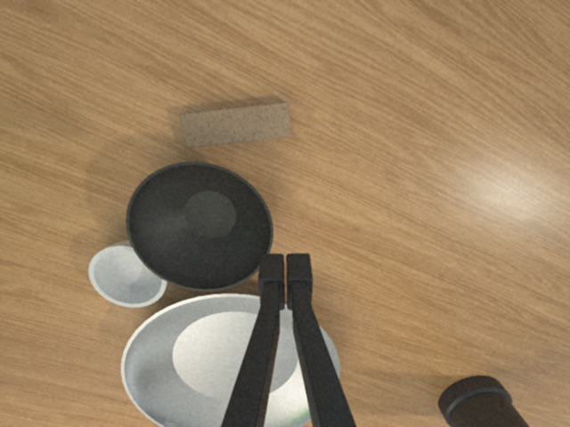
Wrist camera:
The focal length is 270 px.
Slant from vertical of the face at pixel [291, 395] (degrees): 65
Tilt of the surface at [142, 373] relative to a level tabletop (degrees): 32
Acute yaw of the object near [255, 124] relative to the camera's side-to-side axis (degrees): 6
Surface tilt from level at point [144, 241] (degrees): 58
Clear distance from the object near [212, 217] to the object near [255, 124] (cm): 2.0
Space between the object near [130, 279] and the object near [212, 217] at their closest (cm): 0.8
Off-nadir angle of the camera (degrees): 23
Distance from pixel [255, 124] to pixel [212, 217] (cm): 9.4
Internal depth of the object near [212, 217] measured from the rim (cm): 3.6
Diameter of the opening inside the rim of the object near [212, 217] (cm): 11.1
